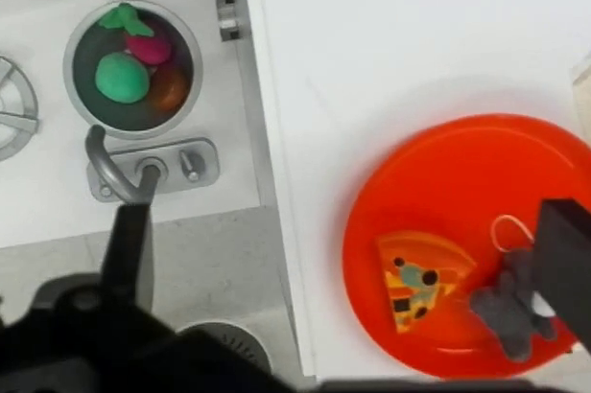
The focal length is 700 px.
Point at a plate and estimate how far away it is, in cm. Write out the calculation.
Pixel: (468, 175)
Edge pixels: (414, 368), (540, 120)
Span in the image = √((540 - 414)² + (368 - 120)²) = 278 px
Real span ≈ 18.4 cm
Distance = focal length · real span / span in the image = 700 · 18.4 / 278 = 46.3 cm
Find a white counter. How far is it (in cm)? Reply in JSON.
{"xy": [28, 216], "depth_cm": 88.6}
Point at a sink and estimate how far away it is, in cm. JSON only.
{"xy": [70, 80], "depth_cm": 84.5}
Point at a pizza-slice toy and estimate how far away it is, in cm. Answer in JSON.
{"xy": [422, 278], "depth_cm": 46.0}
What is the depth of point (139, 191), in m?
0.769
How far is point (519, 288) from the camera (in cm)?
45.4
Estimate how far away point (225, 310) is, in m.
1.422
